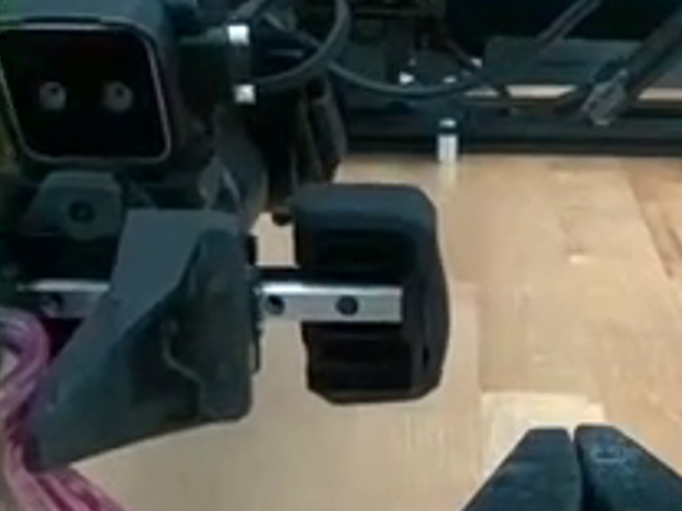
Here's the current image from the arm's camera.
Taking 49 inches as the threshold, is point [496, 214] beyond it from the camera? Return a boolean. false
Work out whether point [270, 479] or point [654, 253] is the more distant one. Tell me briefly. Point [654, 253], I'd say.
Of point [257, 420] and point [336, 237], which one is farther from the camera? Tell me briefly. Point [257, 420] is the farther one.
